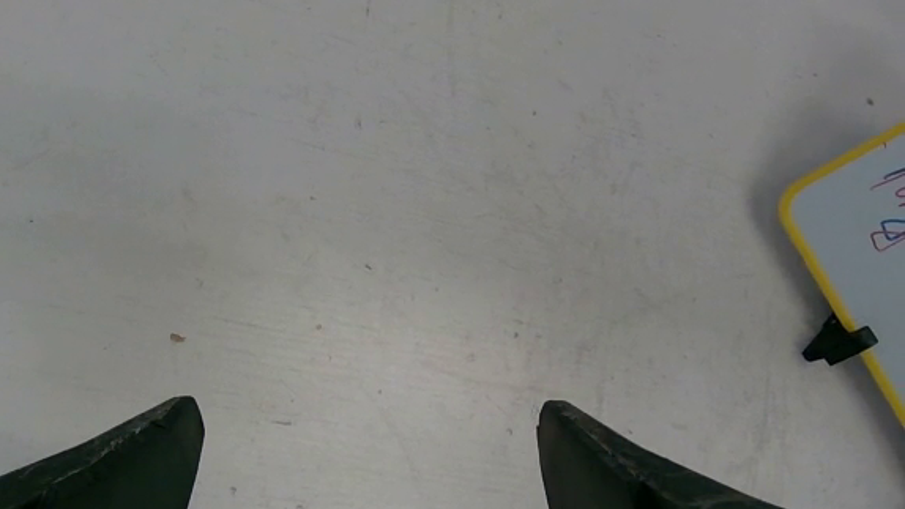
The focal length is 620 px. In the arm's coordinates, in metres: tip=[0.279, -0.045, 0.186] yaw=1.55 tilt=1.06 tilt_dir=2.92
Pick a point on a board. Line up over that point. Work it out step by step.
Board: at (858, 260)
Going straight down, the gripper lands at: (270, 421)
Gap right in the picture ≈ 0.364 m
Gap up in the picture ≈ 0.102 m
Picture right, in the arm's axes = (cos(yaw), sin(yaw)) = (cos(1.55), sin(1.55)) = (0.021, 1.000)
Picture up, in the arm's axes = (-sin(yaw), cos(yaw)) = (-1.000, 0.021)
Move = gap right × picture right + gap up × picture up = 0.364 × (0.021, 1.000) + 0.102 × (-1.000, 0.021) = (-0.094, 0.366) m
Target = tip + move = (0.279, -0.045) + (-0.094, 0.366) = (0.185, 0.321) m
Length of the move = √((-0.094)² + 0.366²) = 0.378 m
Lined up to begin with (within 0.02 m)? 0.378 ≥ 0.02, so no
